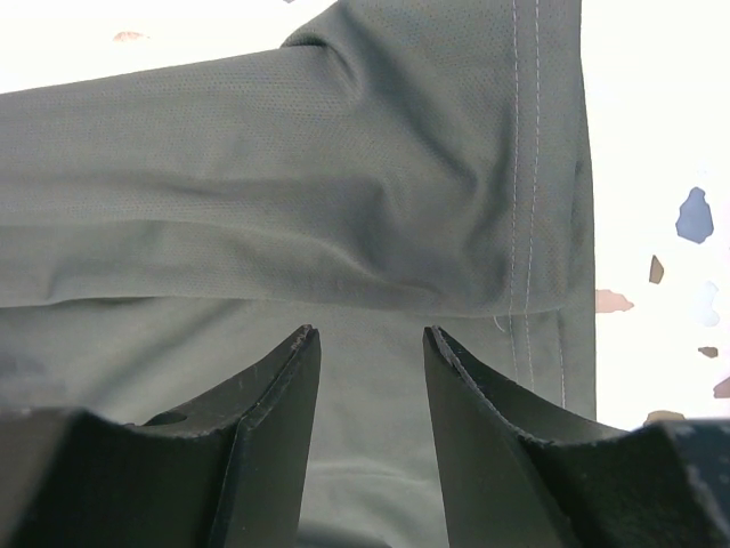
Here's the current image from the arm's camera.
Question: Along the viewing direction, how far away is the spot at pixel <540, 265>, in millimeters? No need to be exact. Tell me briefly.
Answer: The spot at pixel <540, 265> is at a depth of 178 mm.

Question: In this picture, how far from the camera is the spot at pixel <144, 196>, in millimeters? No need to be exact. Tell me briefly.
Answer: The range from the camera to the spot at pixel <144, 196> is 182 mm.

Question: How far away from the viewer does the spot at pixel <311, 283> sit, in millimeters? No need to be exact. Tell me briefly.
Answer: Seen from the camera, the spot at pixel <311, 283> lies at a depth of 192 mm.

Question: What's the z-distance of the spot at pixel <309, 266> from the camera, in millimeters? No need to be exact. Tell me briefly.
Answer: From the viewpoint of this photo, the spot at pixel <309, 266> is 189 mm away.

